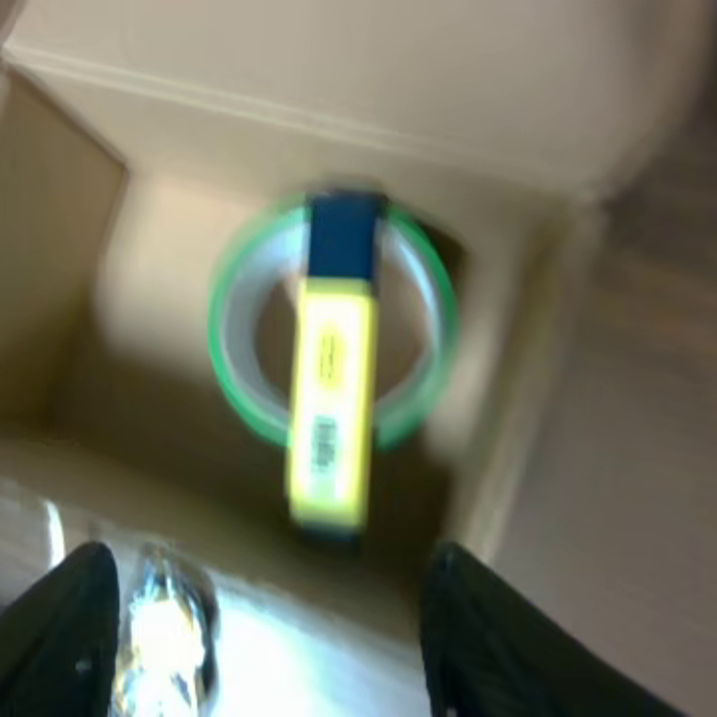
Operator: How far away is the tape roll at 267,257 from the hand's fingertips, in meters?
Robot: 0.157
